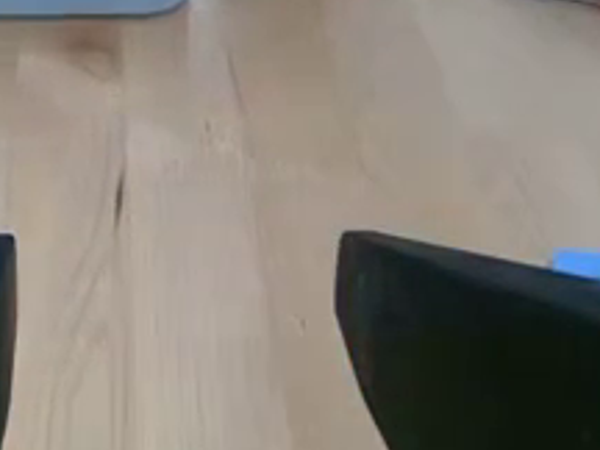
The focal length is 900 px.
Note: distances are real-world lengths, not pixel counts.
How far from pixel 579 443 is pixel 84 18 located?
370mm

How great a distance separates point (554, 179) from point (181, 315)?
0.165m

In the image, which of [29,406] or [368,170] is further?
[368,170]

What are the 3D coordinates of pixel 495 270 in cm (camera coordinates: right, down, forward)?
(1.8, 0.4, 9.1)

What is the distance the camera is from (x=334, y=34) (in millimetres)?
424

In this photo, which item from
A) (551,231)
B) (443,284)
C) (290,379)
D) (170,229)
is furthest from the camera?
(551,231)

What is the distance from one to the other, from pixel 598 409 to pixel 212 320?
0.834 feet

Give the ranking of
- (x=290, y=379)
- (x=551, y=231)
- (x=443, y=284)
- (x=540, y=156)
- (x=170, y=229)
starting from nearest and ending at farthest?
(x=443, y=284), (x=290, y=379), (x=170, y=229), (x=551, y=231), (x=540, y=156)

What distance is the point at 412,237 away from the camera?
356 mm

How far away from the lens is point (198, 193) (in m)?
0.350

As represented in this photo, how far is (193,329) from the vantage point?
312 mm

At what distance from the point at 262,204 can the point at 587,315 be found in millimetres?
282

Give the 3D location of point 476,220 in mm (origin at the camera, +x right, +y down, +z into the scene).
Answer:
(65, -3, 367)

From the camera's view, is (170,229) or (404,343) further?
(170,229)

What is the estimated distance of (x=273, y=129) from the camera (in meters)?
0.379

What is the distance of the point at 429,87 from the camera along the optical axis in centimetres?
41.1

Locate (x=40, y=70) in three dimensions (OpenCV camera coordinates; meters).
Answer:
(-0.112, -0.066, 0.377)

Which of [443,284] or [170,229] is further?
[170,229]

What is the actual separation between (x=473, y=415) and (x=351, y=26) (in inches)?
14.32

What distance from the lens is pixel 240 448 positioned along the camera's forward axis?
290 millimetres

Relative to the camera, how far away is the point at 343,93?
400 mm

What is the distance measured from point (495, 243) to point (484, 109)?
0.239 feet

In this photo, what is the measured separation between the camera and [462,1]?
0.454m
